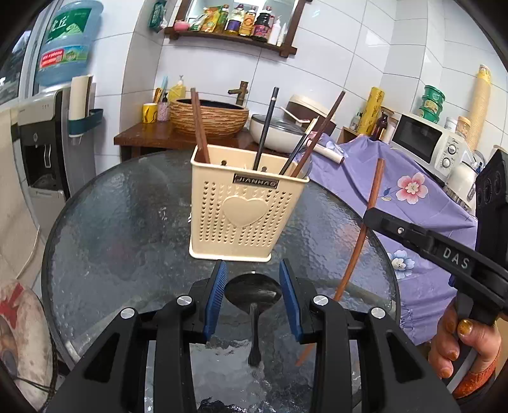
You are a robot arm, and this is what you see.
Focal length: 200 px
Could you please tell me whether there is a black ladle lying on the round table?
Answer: Yes, a black ladle is lying on the round table.
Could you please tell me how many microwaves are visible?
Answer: One microwave
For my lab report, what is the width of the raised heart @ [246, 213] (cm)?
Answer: 5.5
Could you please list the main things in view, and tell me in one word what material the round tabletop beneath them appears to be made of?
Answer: Glass
